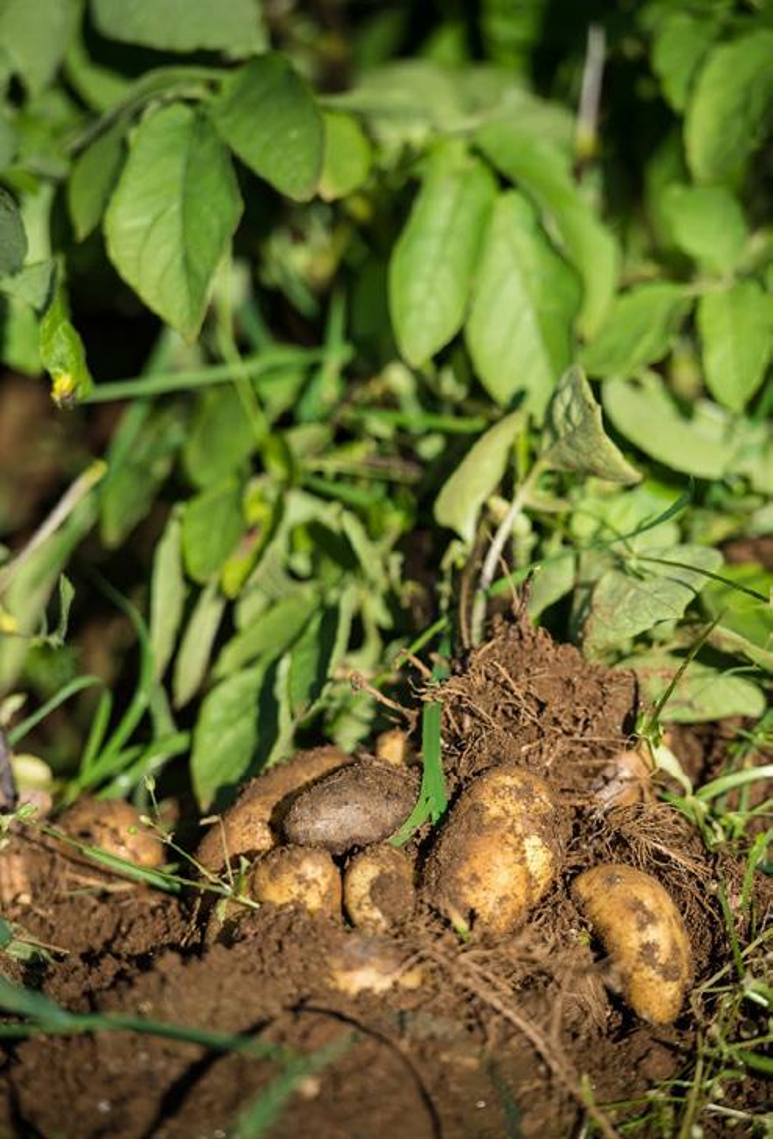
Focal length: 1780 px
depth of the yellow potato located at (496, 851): 85.7 cm.
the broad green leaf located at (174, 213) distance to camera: 100.6 cm.
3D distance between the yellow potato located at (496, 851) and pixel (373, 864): 6.0 cm.
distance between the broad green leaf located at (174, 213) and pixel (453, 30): 40.7 cm.
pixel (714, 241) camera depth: 112.8 cm.
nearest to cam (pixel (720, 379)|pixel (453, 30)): Pixel (720, 379).
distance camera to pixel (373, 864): 85.8 cm.
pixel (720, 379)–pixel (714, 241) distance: 11.1 cm.
